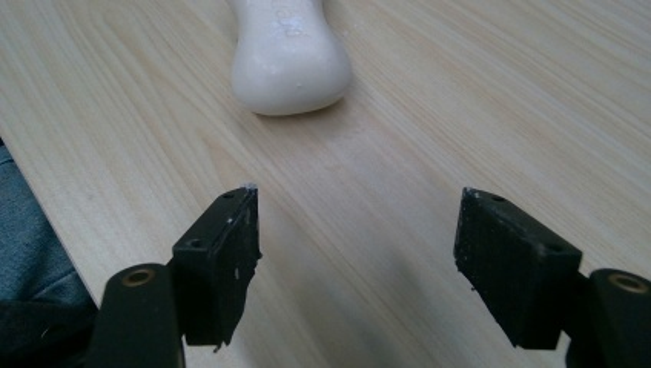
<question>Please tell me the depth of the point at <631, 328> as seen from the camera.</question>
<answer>Close to 53 millimeters.</answer>
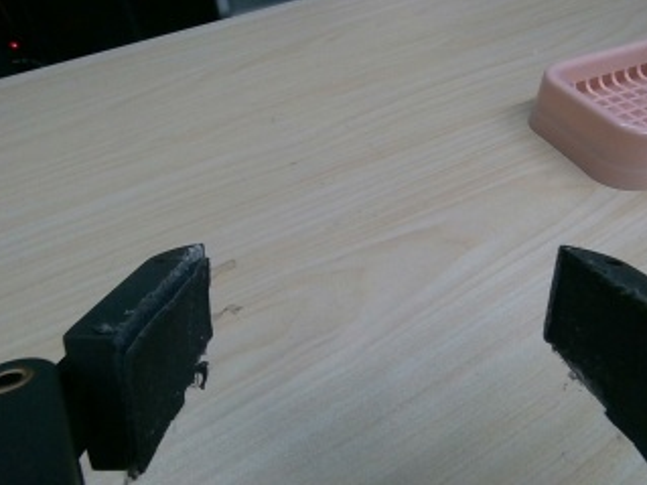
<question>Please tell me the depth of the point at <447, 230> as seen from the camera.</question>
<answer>Close to 214 millimeters.</answer>
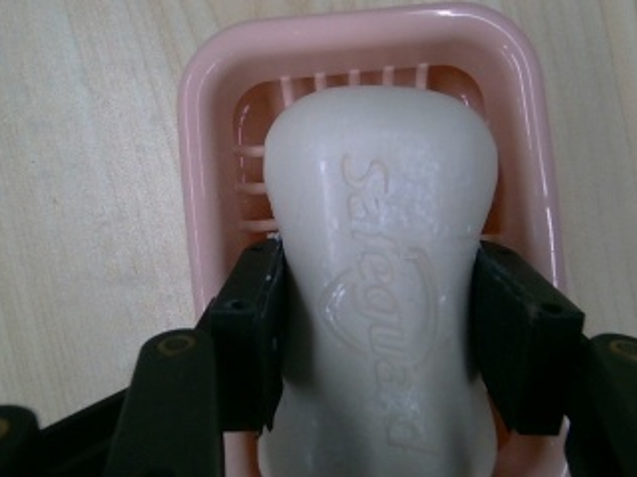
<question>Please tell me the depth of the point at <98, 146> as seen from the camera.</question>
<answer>Close to 130 millimeters.</answer>
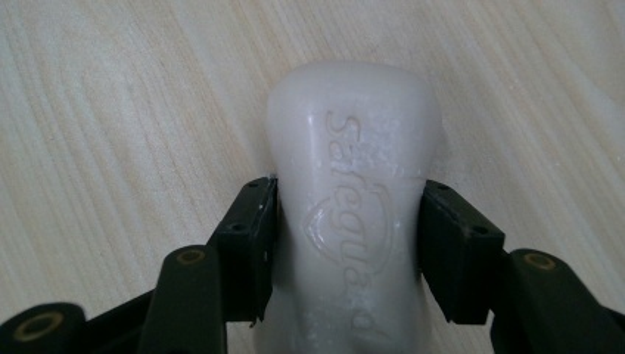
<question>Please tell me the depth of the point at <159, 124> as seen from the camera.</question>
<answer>Close to 109 millimeters.</answer>
